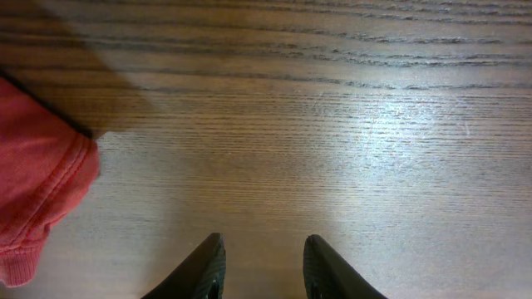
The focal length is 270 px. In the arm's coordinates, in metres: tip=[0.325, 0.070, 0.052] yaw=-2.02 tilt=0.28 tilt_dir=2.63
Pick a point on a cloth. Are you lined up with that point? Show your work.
Cloth: pixel (48, 154)
Where the gripper would land: (266, 138)
Gap right in the image ≈ -0.101 m
Gap up in the image ≈ 0.005 m (as if seen from straight overhead; perspective puts the point's pixel below the landing spot)
Image right, in the arm's axes = (cos(yaw), sin(yaw)) = (cos(-2.02), sin(-2.02)) = (-0.434, -0.901)
Image up, in the arm's axes = (-sin(yaw), cos(yaw)) = (0.901, -0.434)
Move = gap right × image right + gap up × image up = -0.101 × (-0.434, -0.901) + 0.005 × (0.901, -0.434) = (0.048, 0.089) m
Target = tip + move = (0.325, 0.070) + (0.048, 0.089) = (0.373, 0.159) m
Distance to move = √(0.048² + 0.089²) = 0.101 m
Lined up (within 0.02 m)? 0.101 ≥ 0.02, so no
